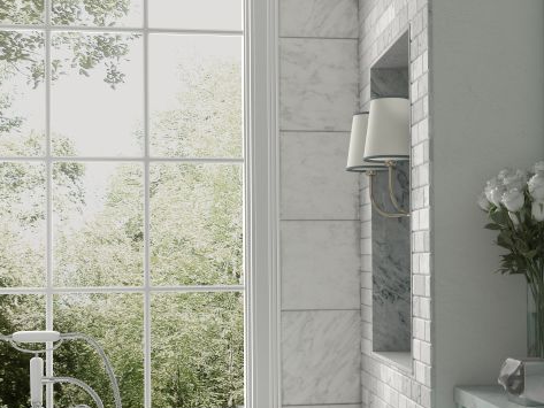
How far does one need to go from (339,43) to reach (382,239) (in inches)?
34.3

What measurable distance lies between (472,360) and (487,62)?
883 millimetres

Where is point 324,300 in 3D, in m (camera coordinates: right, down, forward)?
(0.22, 0.39, 4.14)

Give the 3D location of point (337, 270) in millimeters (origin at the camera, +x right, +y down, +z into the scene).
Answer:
(269, 273, 4154)

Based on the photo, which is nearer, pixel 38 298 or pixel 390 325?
pixel 390 325

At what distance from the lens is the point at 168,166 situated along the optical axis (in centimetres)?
921

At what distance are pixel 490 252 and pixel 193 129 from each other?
6470 millimetres

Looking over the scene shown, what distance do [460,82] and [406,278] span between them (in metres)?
1.10

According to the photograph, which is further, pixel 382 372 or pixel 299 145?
pixel 299 145

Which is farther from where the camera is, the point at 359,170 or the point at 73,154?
the point at 73,154

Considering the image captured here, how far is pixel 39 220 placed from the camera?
9.10 m

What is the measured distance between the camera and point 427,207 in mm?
3012

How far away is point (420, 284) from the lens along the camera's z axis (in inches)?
121

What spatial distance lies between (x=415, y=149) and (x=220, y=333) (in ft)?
20.5

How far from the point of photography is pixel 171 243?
30.1 feet

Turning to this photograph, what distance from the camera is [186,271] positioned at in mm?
9176

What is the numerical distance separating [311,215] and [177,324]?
519cm

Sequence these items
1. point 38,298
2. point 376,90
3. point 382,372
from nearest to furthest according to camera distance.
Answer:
point 382,372
point 376,90
point 38,298

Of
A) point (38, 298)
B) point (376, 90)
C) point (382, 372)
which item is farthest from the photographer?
point (38, 298)

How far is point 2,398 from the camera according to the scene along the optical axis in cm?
899

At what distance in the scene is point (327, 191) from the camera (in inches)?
164

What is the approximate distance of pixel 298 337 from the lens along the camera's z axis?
4123mm

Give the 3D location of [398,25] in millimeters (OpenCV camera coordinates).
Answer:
(424, -595, 3417)
